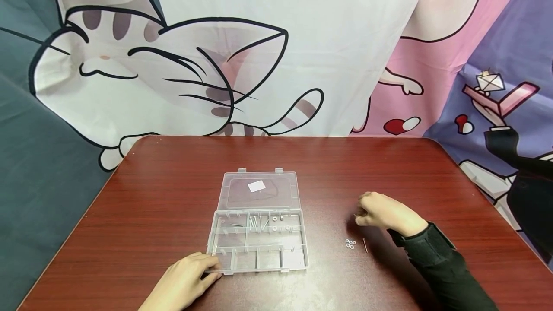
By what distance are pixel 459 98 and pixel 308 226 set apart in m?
0.570

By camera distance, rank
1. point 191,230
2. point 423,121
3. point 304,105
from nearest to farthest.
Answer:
point 191,230, point 304,105, point 423,121

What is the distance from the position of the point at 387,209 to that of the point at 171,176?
0.518m

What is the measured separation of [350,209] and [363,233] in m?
0.069

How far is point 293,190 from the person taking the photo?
535 mm

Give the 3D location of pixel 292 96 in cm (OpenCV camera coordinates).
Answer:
(2.6, -18.3, 57.1)

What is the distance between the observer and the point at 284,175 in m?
0.571

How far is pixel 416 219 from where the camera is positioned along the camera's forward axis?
34.9 centimetres

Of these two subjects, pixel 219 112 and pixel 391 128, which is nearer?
pixel 219 112

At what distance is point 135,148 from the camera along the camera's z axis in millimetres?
628

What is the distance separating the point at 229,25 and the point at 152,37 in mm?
169

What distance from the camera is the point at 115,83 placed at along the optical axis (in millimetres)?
522

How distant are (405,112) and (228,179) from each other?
583 millimetres

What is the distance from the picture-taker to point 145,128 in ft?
2.056

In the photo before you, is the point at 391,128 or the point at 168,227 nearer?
the point at 168,227

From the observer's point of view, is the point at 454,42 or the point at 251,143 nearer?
the point at 454,42

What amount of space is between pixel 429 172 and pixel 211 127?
0.673 metres

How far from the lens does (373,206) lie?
1.262ft

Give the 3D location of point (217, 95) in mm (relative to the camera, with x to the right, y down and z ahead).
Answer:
(-177, -181, 559)

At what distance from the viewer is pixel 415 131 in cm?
70.5

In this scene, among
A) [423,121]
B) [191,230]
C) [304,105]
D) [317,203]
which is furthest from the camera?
[423,121]

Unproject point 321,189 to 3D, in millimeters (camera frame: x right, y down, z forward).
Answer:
(104, 100, 554)

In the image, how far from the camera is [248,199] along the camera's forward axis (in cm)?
51.1
